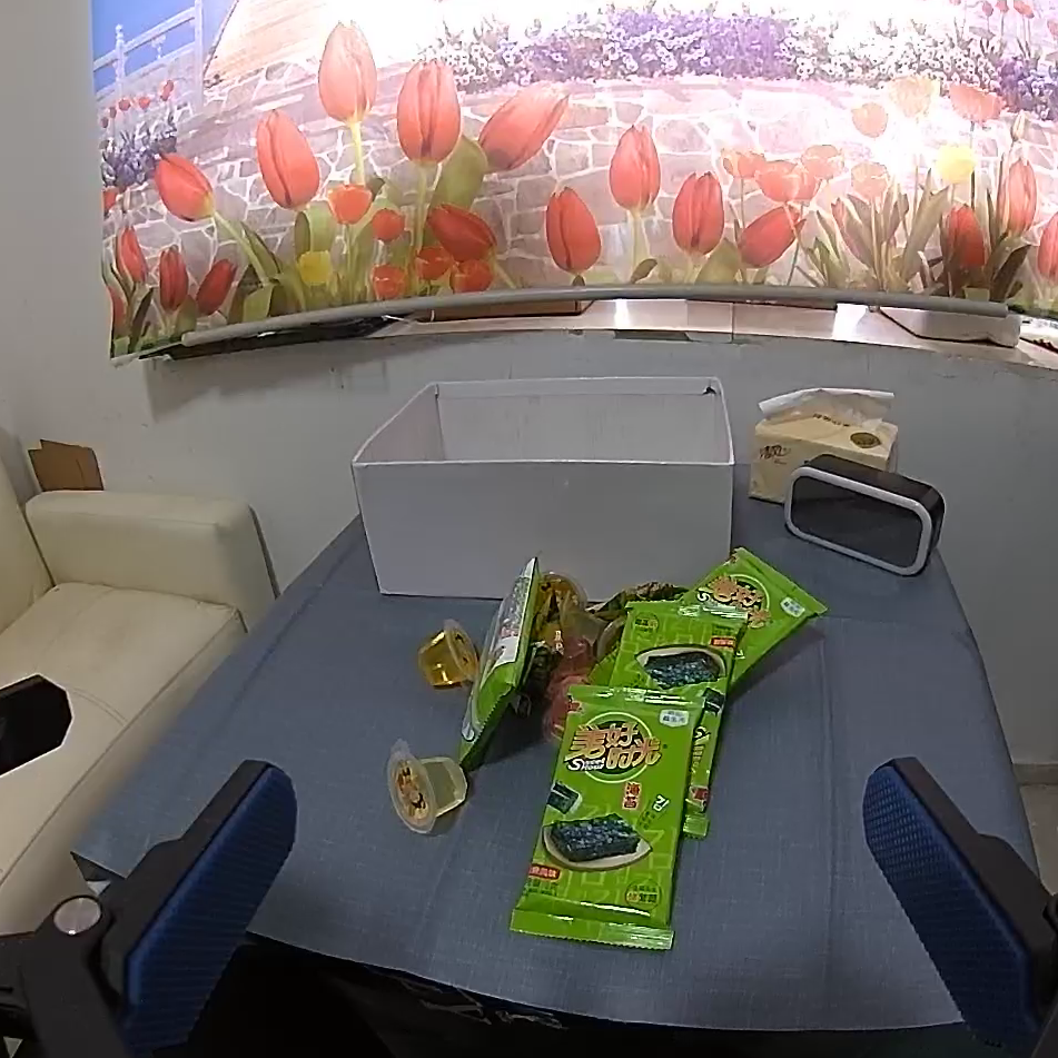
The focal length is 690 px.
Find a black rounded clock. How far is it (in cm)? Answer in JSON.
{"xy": [866, 512], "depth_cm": 54.6}
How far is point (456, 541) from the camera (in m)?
0.53
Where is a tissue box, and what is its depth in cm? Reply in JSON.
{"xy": [824, 438], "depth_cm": 60.7}
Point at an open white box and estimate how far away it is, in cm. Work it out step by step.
Pixel: (547, 512)
Edge pixels: (355, 490), (735, 485)
Size in the image = sqrt((735 - 355)^2 + (490 - 485)^2) = 380 px
Physical size ≈ 28.6 cm
Distance = focal length * physical size / size in the image = 690 * 28.6 / 380 = 51.9 cm
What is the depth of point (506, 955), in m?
0.30
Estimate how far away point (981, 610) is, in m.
0.86
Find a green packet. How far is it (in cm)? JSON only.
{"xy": [503, 674], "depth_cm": 37.7}
